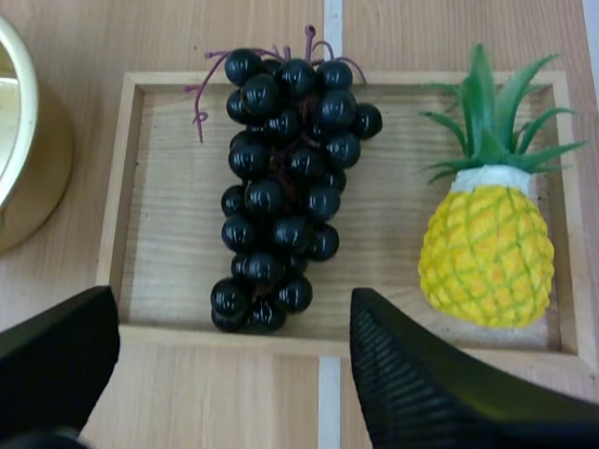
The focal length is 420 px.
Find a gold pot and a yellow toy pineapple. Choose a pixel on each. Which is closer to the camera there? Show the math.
Gold pot: pixel (1, 138), depth ≈ 28.6 cm
Yellow toy pineapple: pixel (487, 252), depth ≈ 17.6 cm
Compare the depths: 17.6 < 28.6
Closer: yellow toy pineapple
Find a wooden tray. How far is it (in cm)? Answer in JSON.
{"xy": [163, 253], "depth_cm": 25.2}
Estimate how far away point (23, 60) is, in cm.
21.6
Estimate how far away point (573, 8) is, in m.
0.26
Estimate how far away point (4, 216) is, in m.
0.22
